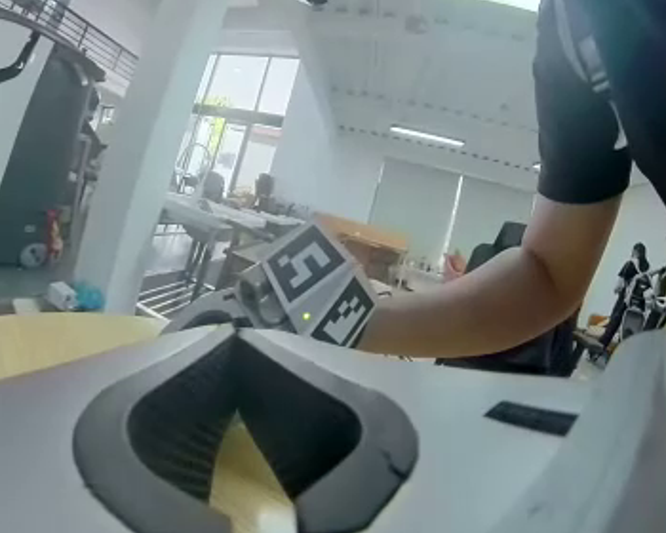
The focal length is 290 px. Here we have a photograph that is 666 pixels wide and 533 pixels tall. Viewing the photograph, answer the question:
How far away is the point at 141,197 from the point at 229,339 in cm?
110.6

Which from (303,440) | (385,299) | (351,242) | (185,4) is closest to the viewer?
(303,440)

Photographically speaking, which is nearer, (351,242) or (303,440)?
(303,440)

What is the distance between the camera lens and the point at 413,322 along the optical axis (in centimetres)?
29.0

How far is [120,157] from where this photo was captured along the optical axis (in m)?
0.856

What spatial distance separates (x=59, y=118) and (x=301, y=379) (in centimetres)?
139.0

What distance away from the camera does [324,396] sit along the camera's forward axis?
8.3cm

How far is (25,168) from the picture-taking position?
2.155 ft

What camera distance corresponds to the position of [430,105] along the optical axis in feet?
12.855

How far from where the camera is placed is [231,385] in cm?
10.8

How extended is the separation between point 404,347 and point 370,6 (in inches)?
114.86

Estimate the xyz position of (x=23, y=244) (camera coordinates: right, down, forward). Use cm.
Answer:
(-123.8, 0.7, 76.2)

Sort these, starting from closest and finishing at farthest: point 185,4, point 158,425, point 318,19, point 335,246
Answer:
point 158,425 < point 335,246 < point 185,4 < point 318,19

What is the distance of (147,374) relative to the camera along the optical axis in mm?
69

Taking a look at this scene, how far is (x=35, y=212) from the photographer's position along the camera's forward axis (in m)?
0.767

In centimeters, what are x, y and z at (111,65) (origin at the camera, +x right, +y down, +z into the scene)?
(-509.6, -462.2, 428.7)

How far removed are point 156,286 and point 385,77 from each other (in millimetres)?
3597

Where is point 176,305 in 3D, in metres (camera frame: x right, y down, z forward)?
(-0.795, 0.242, 1.391)

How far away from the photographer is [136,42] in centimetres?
464.4

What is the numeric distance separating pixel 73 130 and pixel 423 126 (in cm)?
476.2

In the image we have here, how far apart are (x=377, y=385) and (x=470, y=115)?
4.860m

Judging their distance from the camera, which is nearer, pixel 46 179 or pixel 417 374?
pixel 417 374

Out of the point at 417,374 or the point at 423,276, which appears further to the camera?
the point at 423,276
